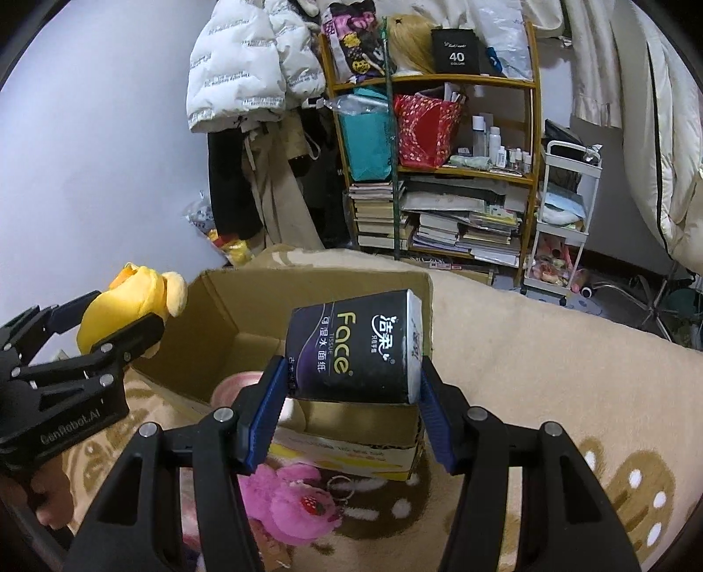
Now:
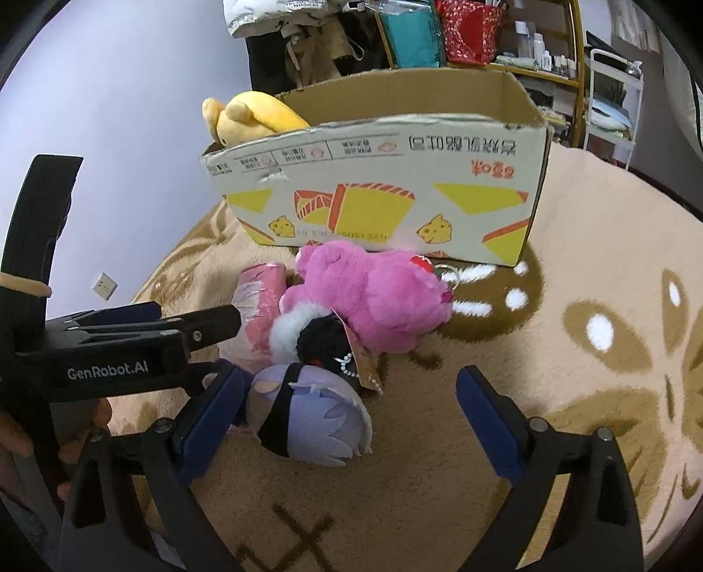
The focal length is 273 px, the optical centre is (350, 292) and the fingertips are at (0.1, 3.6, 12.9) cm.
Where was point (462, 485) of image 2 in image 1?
out of view
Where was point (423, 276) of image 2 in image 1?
[308, 516]
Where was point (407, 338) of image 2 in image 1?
[304, 540]
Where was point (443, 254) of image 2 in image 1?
[339, 471]
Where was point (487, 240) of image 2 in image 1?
[374, 473]
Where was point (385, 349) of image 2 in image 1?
[289, 543]
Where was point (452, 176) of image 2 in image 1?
[331, 454]
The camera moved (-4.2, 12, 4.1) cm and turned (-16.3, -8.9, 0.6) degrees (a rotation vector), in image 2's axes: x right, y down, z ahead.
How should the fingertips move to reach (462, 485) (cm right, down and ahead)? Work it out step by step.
Same point in image 1: out of view, so can't triangulate
Depth ~ 11.4 cm
Right of the camera ~ 6.3 cm
Down from the camera ~ 10.8 cm
Offset = (right, down, depth) - fingertips = (6.3, 10.8, 11.4) - (0.1, 3.6, 12.9) = (6.2, 7.2, -1.5) cm
Between the fingers? no
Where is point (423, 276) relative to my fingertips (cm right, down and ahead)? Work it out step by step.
Same point in image 1: (308, 516)
Lens distortion: too large to triangulate
Depth ~ 14.4 cm
Right of the camera ~ 4.0 cm
Down from the camera ~ -0.9 cm
Offset = (right, down, depth) - fingertips = (4.0, -0.9, 14.4) - (0.1, 3.6, 12.9) = (3.9, -4.5, 1.5) cm
Between the fingers? no
